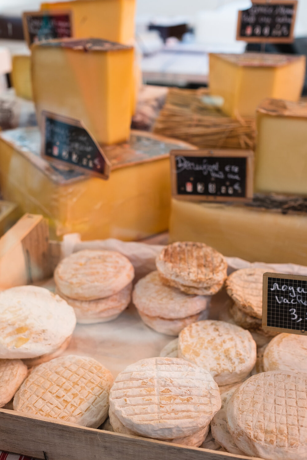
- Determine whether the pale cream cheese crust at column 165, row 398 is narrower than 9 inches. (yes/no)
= yes
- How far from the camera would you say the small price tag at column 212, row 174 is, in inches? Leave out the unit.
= 31.9
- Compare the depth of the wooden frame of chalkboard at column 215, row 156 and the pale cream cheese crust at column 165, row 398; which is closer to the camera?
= pale cream cheese crust
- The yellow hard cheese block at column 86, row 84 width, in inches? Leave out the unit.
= 6.6
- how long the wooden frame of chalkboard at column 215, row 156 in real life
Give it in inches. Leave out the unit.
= 4.3
